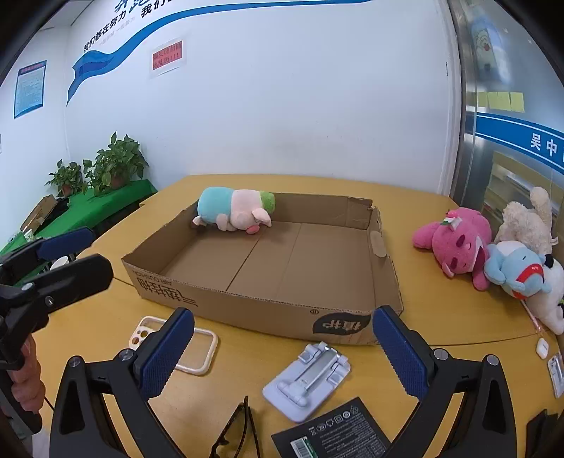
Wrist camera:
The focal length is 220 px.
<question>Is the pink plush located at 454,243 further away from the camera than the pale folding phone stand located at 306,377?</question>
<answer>yes</answer>
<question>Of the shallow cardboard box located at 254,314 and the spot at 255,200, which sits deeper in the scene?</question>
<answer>spot at 255,200</answer>
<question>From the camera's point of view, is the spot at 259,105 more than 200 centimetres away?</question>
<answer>no</answer>
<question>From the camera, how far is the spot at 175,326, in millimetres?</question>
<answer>86</answer>
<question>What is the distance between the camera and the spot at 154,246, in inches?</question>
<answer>15.2</answer>
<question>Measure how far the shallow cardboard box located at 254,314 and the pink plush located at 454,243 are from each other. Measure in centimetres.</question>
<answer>40.3</answer>
